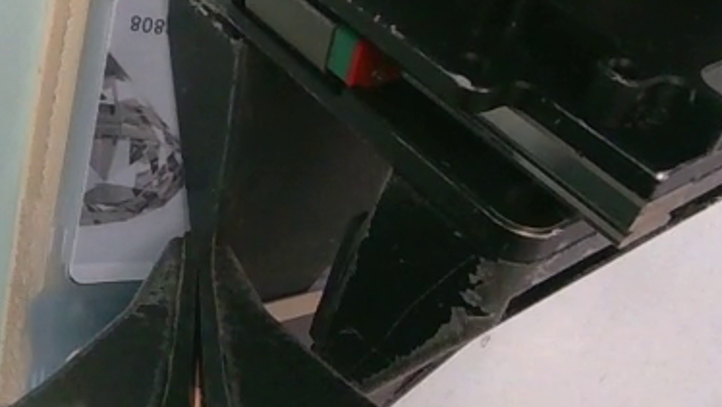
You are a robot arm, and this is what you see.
| deeper object, the spot at (566,350) vs the spot at (105,107) | spot at (566,350) |
| deeper object, the spot at (531,328) vs the spot at (707,244) | spot at (707,244) |
| deeper object, the spot at (62,230) vs the spot at (686,76) | spot at (62,230) |
| depth reading for the spot at (174,188) (cm) | 16.2 |
| distance the spot at (686,76) to the spot at (531,328) (cm) | 20.0 |
